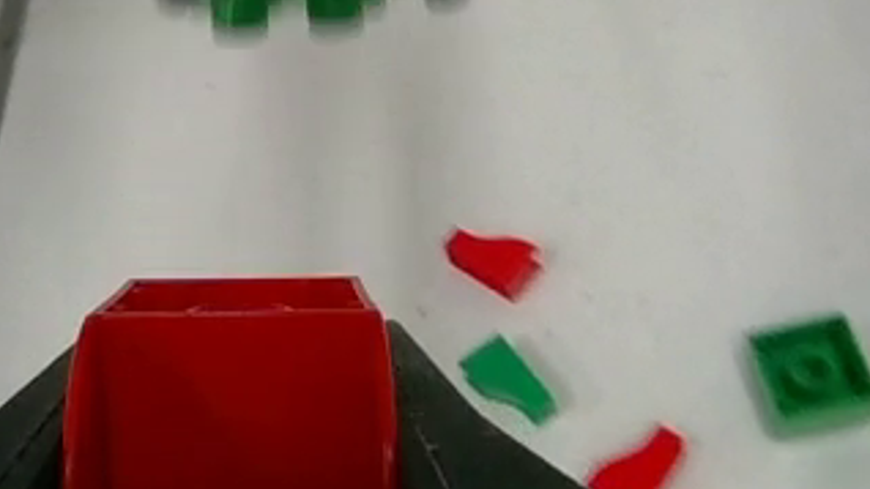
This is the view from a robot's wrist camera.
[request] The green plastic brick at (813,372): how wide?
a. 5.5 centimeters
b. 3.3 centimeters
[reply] b
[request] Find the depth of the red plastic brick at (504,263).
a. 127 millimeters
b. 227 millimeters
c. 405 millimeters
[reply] c
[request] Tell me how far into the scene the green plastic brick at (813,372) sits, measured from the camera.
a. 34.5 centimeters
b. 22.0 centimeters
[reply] a
